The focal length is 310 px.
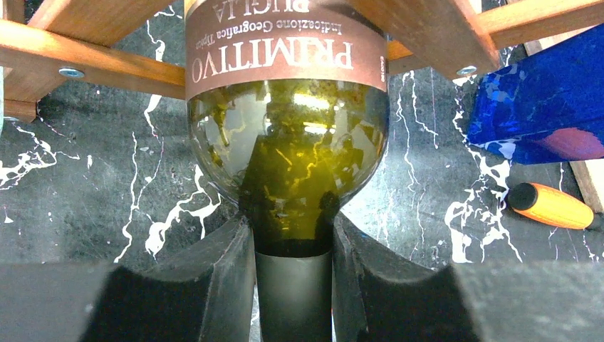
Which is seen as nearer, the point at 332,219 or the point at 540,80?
the point at 332,219

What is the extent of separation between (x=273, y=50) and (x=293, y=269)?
0.07m

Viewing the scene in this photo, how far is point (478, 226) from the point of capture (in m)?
0.24

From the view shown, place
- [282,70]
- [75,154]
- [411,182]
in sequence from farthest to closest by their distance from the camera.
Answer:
[411,182]
[75,154]
[282,70]

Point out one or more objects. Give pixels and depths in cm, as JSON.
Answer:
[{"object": "reddish-brown wooden wine rack", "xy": [92, 68], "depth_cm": 10.2}, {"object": "dark green wine bottle", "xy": [289, 142], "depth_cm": 9.3}]

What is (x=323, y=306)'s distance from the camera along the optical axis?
0.11 meters

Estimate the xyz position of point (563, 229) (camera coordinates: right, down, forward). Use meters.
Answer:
(0.223, 0.046, 0.254)

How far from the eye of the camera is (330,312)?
0.381 ft

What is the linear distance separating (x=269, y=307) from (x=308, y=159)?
0.06 meters

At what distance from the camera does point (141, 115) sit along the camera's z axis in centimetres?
20.0

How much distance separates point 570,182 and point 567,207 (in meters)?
0.05

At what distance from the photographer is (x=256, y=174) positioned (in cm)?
9.8

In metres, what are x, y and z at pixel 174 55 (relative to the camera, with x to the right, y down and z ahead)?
(-0.082, -0.080, 0.205)

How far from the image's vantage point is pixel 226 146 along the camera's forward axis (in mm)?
98

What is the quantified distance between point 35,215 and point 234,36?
184 millimetres

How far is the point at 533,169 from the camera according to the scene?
0.25 meters

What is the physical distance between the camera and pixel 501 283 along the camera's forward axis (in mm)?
32
